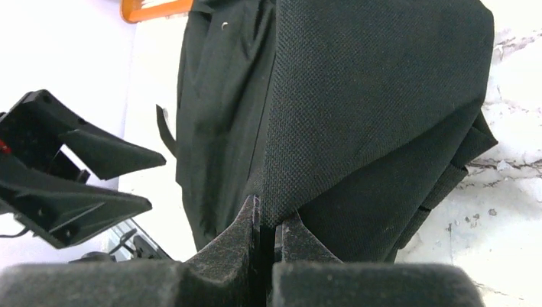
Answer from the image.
the surface at 66,63 depth (from camera) (metres): 0.71
the surface at 134,238 depth (from camera) (metres): 0.71
the surface at 148,240 camera range (metres): 0.68
which nearer the surface at 173,213 vs the surface at 446,71: surface at 446,71
measured distance the surface at 462,16 to the surface at 148,240 (metres): 0.66
depth reading for the surface at 462,16 (metres): 0.18
